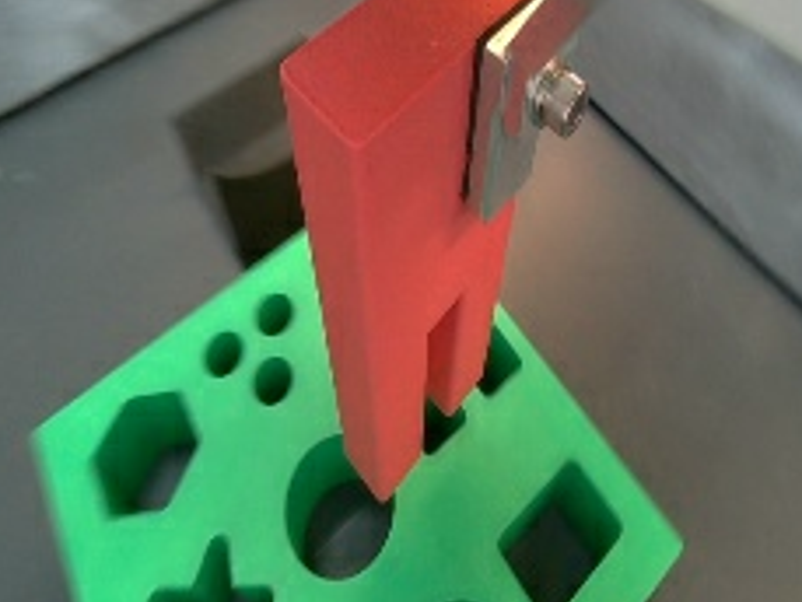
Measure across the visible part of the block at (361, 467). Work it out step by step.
True size ~ 28.9 cm
Edges: (40, 467), (621, 467)
Size in pixels = 621 - 40 = 581 px
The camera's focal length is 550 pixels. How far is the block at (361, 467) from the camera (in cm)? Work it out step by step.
Distance = focal length * true size / size in pixels = 550 * 28.9 / 581 = 27.4 cm
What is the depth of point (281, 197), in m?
0.37
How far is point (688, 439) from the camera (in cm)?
32.8
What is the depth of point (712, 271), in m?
0.38
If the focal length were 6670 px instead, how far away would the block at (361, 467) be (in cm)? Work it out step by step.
Distance = focal length * true size / size in pixels = 6670 * 28.9 / 581 = 331.8 cm
